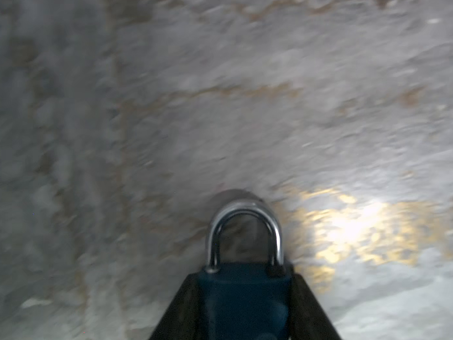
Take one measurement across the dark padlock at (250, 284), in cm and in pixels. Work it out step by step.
Physical size: about 3.5 cm
Edges: (199, 284), (290, 284)
Apparent size = 290 - 199 = 91 px
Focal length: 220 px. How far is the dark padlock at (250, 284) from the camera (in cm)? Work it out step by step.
Depth = focal length * physical size / apparent size = 220 * 3.5 / 91 = 8.5 cm
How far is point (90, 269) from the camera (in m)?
0.101
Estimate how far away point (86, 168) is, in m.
0.096
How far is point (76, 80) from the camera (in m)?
0.092
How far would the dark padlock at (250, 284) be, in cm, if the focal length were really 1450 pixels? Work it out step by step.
Depth = focal length * physical size / apparent size = 1450 * 3.5 / 91 = 55.8 cm
